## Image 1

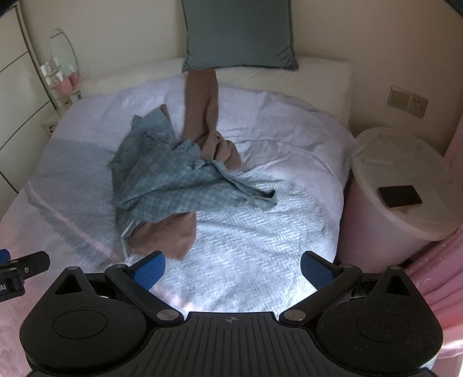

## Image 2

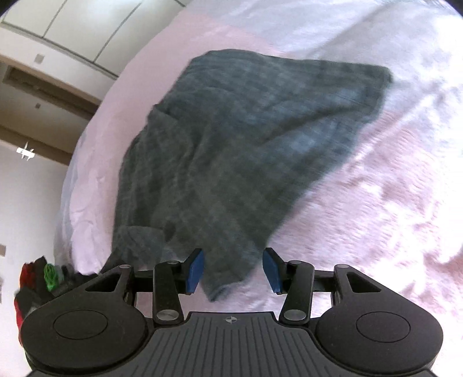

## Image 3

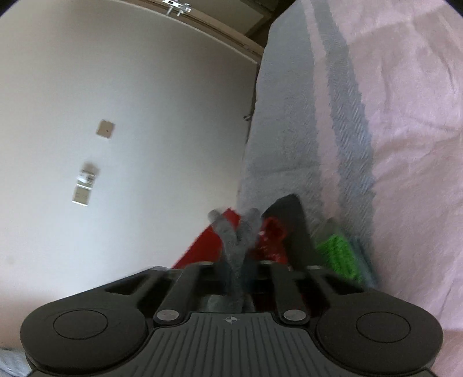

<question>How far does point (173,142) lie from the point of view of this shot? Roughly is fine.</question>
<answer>about 129 cm</answer>
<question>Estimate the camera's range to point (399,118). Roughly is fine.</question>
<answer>about 19 cm</answer>
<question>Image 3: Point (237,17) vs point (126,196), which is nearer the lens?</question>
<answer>point (126,196)</answer>
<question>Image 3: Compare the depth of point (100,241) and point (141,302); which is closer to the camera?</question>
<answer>point (141,302)</answer>
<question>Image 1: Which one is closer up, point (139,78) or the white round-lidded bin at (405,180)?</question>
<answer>the white round-lidded bin at (405,180)</answer>
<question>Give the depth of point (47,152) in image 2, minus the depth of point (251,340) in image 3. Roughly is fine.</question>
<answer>163 cm</answer>
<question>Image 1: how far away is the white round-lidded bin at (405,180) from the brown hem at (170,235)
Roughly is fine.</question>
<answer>about 66 cm</answer>
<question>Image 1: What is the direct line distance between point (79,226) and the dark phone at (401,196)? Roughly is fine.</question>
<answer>about 95 cm</answer>
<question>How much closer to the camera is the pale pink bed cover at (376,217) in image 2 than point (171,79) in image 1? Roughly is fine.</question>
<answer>45 cm</answer>
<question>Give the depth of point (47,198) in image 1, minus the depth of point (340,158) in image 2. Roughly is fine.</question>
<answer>51 cm</answer>
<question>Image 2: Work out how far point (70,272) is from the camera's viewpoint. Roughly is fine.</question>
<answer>about 58 cm</answer>
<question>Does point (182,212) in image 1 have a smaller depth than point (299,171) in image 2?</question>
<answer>no</answer>
